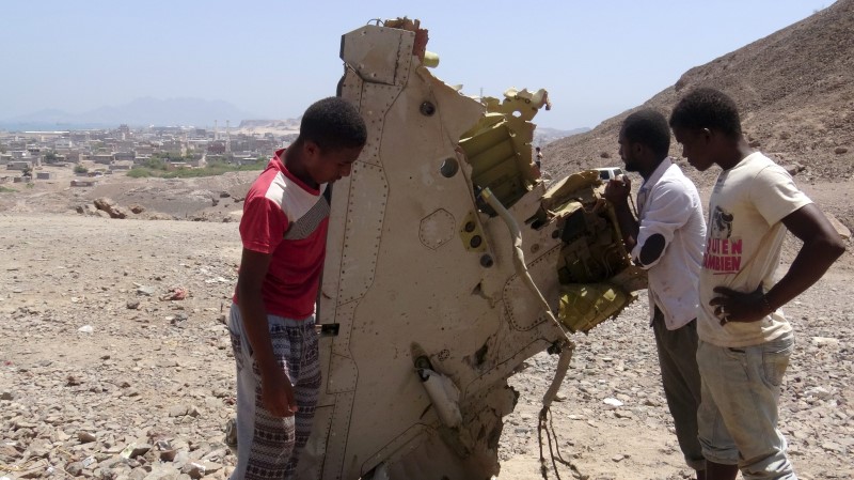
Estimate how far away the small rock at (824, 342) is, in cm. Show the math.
Edge pixels: (811, 341), (839, 341)
Real size ~ 25.5 cm
Size in the image = 839 - 811 = 28 px
Focal length ~ 800 px
Distance = focal length * real size / size in the image = 800 * 25.5 / 28 = 728.6 cm
